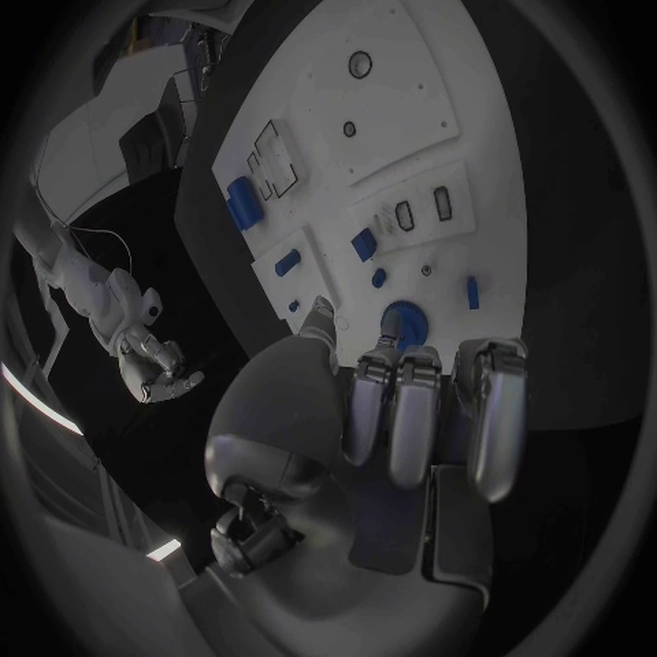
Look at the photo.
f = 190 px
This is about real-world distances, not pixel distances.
Between point x=346, y=134 and point x=429, y=156, what's the distance?
76 mm
Where in the image do you see a large blue cylinder, and how far from the camera (in millimetres)?
x=241, y=204, 225 mm
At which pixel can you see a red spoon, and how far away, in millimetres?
No red spoon in view
